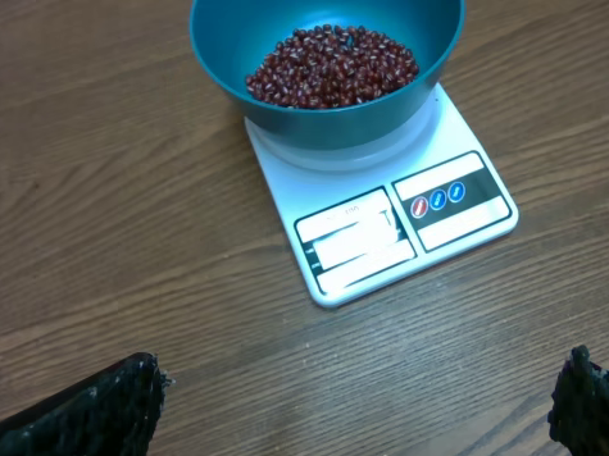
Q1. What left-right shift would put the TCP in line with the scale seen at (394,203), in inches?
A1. right by 0.8 in

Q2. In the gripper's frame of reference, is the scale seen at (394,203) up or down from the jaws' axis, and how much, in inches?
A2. down by 1.4 in

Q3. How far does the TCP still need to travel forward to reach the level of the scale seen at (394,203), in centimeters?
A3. 19.6 cm

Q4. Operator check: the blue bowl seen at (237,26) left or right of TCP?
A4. left

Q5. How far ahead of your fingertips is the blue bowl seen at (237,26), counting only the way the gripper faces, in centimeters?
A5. 25.1 cm

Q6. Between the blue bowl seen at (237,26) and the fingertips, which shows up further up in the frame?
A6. the blue bowl seen at (237,26)

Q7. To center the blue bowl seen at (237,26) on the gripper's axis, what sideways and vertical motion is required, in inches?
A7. left by 3.5 in; up by 2.9 in

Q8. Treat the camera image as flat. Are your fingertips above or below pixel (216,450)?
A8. above

